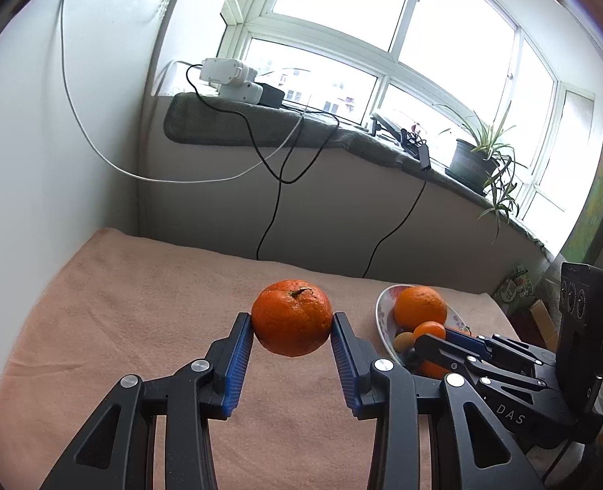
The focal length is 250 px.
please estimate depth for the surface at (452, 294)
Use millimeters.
428 millimeters
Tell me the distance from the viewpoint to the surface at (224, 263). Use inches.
12.0 inches
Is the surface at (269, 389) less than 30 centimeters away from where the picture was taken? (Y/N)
Y
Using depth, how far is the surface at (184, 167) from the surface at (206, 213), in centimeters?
9.7 centimeters
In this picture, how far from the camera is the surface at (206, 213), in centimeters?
43.2 centimeters
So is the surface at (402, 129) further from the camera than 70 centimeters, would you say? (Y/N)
N
